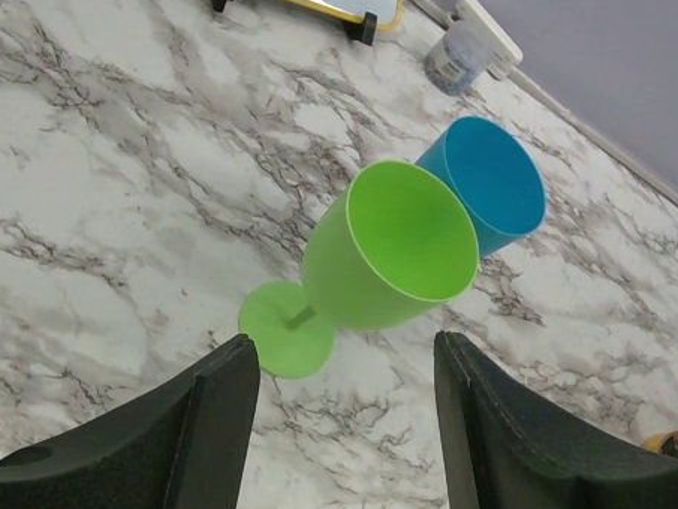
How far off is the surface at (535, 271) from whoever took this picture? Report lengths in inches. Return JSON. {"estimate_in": 23.7}
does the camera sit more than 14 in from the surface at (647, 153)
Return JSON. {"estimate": true}
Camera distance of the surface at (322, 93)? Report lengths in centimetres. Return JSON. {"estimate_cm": 55.7}
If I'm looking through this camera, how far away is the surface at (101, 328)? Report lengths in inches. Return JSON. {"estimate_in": 14.6}
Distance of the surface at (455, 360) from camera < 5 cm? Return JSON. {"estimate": false}
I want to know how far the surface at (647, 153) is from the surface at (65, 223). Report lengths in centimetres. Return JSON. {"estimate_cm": 76.9}
